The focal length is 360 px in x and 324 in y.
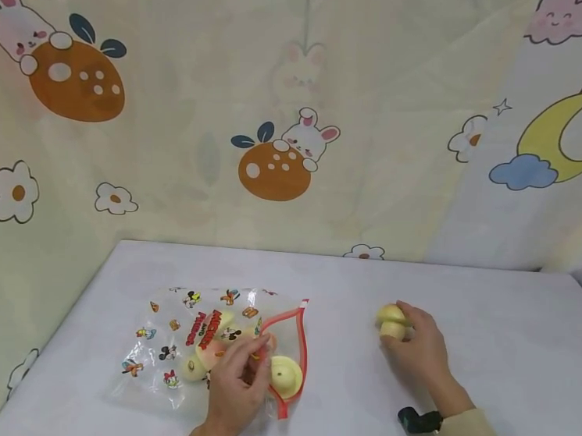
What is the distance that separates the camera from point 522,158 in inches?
24.64

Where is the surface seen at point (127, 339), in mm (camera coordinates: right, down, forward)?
(-266, 221, 579)

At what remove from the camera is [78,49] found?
52.8 cm

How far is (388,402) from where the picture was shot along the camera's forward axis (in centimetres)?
53.4

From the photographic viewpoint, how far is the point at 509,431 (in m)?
0.494

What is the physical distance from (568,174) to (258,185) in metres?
0.539

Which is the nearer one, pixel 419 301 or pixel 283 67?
pixel 283 67

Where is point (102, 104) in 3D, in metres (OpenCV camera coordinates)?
(-0.295, -0.195, 0.582)

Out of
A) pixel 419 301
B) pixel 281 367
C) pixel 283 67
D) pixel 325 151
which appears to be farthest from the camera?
pixel 419 301

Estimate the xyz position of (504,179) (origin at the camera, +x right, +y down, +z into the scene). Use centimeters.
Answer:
(37.9, -7.6, 65.8)

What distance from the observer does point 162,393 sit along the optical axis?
0.511 metres

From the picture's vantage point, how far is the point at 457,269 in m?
0.809

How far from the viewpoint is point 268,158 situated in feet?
2.131

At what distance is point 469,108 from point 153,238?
0.668 meters

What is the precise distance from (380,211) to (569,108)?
1.090ft

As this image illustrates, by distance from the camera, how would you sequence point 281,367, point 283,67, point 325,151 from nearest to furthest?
point 281,367 < point 283,67 < point 325,151

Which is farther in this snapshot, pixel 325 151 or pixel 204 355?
pixel 325 151

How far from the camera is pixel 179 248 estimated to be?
77.9 centimetres

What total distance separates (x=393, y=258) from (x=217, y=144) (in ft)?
1.507

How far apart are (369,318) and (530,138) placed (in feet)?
1.397

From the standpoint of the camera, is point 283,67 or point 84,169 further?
point 84,169

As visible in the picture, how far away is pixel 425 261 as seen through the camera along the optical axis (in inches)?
31.99

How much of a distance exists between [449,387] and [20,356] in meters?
0.620
